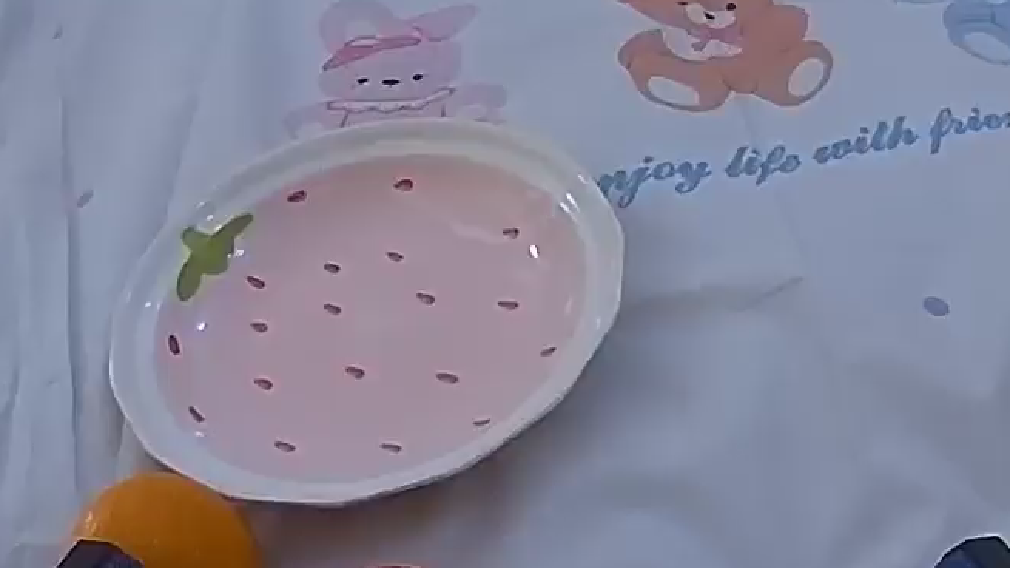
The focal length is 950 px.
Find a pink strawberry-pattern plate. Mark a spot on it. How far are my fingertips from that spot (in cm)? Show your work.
Where the fingertips would meet: pixel (546, 539), depth ~ 12.9 cm
Pink strawberry-pattern plate: pixel (384, 300), depth ~ 37.9 cm
Ahead = object depth - fingertip depth = 37.9 - 12.9 = 25.0 cm
Right of the fingertips ~ -6.3 cm
Down from the fingertips ~ -2.7 cm
Distance = sqrt(ahead**2 + right**2 + down**2) = sqrt(25.0**2 + (-6.3)**2 + (-2.7)**2) = 25.9 cm
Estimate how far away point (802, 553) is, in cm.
26.7
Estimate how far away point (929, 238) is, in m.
0.35
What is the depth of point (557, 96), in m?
0.45
